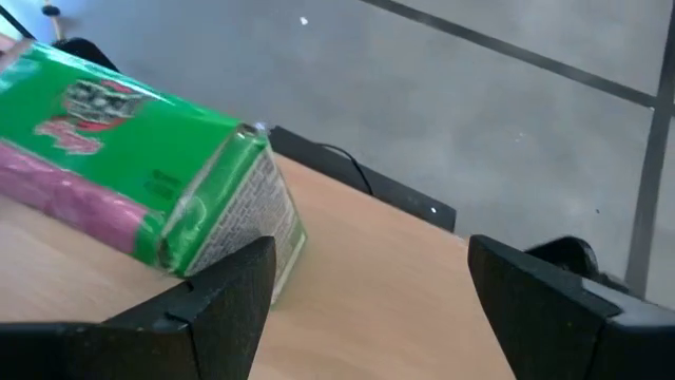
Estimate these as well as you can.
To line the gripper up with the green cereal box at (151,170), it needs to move 5.3 centimetres to the left.
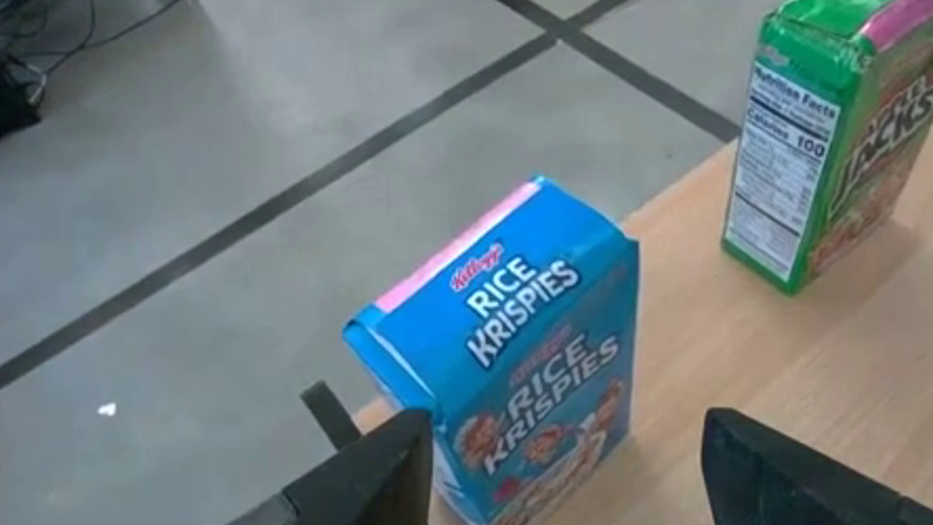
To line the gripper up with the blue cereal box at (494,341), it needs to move 1.5 centimetres to the left.
